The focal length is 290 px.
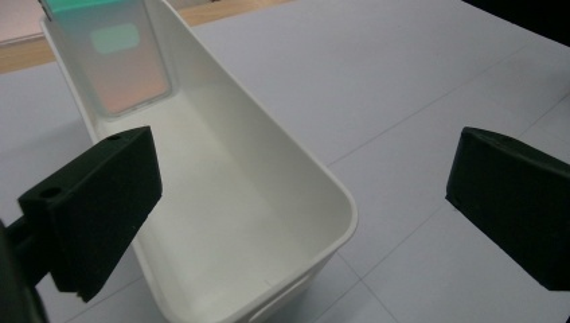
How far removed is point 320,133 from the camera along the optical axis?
306 millimetres

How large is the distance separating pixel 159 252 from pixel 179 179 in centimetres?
6.5

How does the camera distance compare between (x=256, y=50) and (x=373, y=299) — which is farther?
(x=256, y=50)

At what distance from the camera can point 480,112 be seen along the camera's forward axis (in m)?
0.352

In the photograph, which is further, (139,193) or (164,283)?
(164,283)

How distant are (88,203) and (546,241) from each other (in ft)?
0.325

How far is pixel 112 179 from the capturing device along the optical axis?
0.223ft

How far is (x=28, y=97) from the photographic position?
0.302 m

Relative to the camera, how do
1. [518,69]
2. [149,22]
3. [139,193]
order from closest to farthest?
1. [139,193]
2. [149,22]
3. [518,69]

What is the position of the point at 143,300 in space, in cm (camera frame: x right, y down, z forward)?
(-9.5, 9.3, 19.4)

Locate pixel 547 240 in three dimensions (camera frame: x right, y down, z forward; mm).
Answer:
(57, 17, 63)

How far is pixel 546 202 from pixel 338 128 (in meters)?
0.254

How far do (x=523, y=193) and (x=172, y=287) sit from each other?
203 mm

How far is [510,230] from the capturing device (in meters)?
0.071

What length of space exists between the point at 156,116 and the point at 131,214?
0.813 ft

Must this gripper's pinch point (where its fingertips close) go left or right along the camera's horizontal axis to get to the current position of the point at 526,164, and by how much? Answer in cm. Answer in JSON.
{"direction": "right", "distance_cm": 5.0}

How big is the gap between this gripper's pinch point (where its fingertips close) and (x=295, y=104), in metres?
0.232

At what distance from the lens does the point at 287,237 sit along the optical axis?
0.228 m

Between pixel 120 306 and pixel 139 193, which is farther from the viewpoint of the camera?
pixel 120 306

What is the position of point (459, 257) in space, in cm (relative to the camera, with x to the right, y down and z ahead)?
(14.0, 7.7, 23.3)

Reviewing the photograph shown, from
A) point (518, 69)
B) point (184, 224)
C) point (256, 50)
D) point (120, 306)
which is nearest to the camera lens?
point (120, 306)

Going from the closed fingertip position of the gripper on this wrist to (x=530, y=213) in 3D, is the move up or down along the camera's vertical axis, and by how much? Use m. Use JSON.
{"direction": "down", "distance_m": 0.017}

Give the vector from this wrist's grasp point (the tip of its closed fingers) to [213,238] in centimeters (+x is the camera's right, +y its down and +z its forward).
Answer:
(-6.0, 6.4, 11.6)

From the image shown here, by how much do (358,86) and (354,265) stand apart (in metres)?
0.226

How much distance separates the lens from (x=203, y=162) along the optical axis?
26.7 cm

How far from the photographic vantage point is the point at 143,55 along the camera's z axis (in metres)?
0.284

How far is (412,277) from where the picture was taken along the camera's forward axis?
0.219m
